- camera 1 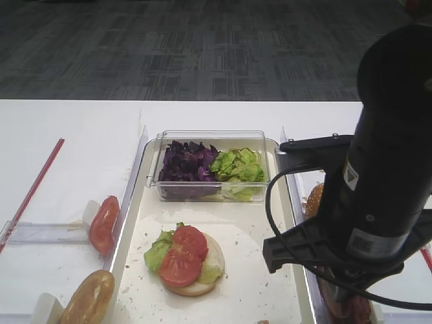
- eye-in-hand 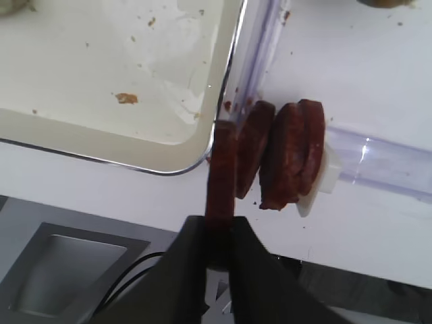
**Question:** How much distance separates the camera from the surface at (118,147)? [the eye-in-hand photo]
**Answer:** approx. 213 millimetres

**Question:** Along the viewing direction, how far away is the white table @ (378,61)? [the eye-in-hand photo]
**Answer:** approx. 201 millimetres

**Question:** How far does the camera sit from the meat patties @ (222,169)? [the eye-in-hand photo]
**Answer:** approx. 106 millimetres

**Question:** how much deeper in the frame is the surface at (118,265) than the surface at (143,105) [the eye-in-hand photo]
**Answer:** approx. 203 millimetres

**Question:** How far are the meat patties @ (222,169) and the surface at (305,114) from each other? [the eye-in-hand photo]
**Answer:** approx. 84 millimetres

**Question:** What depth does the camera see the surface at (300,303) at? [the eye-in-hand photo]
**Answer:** approx. 68 millimetres

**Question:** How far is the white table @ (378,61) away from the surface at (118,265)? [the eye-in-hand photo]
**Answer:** approx. 366 millimetres

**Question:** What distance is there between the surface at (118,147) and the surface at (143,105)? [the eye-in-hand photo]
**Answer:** approx. 31 millimetres

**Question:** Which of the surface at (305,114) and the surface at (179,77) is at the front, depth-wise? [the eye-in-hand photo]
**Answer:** the surface at (305,114)

